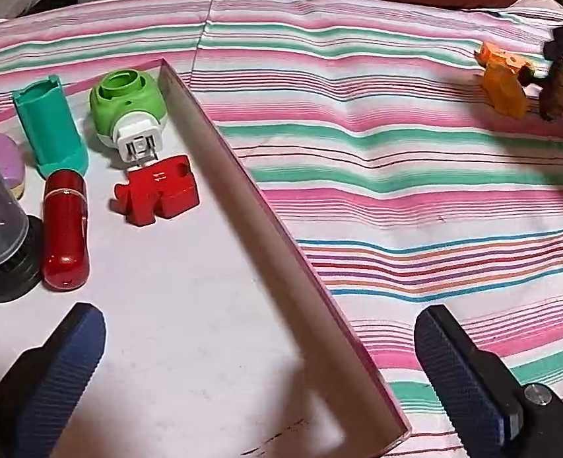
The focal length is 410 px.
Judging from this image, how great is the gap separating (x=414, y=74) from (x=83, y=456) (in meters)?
0.375

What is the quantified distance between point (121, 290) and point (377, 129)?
0.209 metres

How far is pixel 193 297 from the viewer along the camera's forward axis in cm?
18.9

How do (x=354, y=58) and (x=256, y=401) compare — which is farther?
(x=354, y=58)

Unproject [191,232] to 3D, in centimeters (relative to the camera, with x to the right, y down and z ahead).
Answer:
(-4.8, 0.2, 21.3)

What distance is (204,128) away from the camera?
0.786 ft

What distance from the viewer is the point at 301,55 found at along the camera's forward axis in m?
0.352

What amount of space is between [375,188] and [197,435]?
179mm

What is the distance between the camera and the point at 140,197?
0.685 feet

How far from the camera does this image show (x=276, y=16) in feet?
1.341

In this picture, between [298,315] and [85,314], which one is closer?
[85,314]

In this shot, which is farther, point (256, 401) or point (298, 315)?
point (298, 315)

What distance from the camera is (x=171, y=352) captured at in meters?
0.170

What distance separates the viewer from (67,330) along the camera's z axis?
9.1cm

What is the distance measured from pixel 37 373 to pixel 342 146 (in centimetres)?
23.7

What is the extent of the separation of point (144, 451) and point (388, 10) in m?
0.515

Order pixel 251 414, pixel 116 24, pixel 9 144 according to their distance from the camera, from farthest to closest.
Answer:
pixel 116 24, pixel 9 144, pixel 251 414

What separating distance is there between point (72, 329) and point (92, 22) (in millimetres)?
449

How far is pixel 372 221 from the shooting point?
233 millimetres

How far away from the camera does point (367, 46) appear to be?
375 mm

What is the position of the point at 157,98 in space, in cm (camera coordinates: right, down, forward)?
(-8.1, -8.5, 24.8)

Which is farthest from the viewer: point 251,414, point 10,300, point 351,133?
point 351,133

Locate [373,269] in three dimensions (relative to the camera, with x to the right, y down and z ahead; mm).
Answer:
(48, 21, 208)
